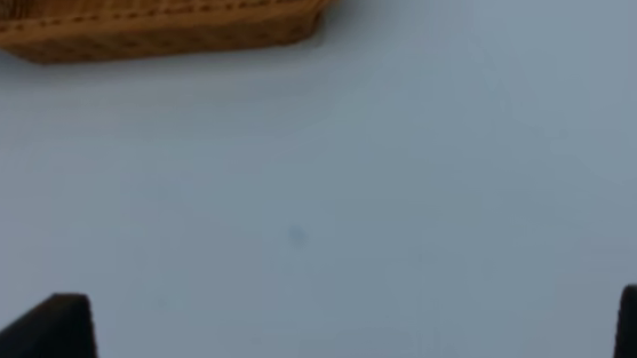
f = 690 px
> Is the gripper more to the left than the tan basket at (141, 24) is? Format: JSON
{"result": false}
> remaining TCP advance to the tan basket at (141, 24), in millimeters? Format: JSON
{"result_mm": 355}
